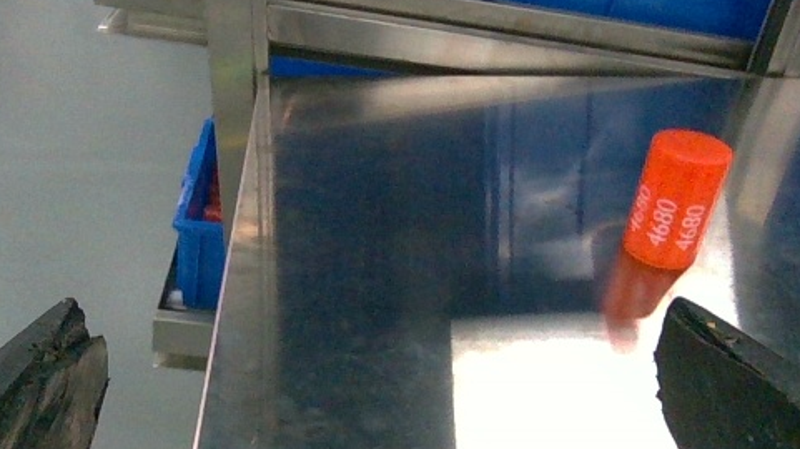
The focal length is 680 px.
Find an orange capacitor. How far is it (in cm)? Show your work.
Location: (687, 165)
Endpoints: (654, 264), (698, 132)
Size in pixels = sqrt((698 - 654)^2 + (264 - 132)^2) = 139 px
Physical size: about 9.1 cm
Depth = focal length * physical size / size in pixels = 680 * 9.1 / 139 = 44.5 cm
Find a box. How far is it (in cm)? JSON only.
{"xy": [202, 251], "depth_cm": 100.4}
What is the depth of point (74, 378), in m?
0.091
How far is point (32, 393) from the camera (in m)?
0.080
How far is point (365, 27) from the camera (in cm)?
73.6
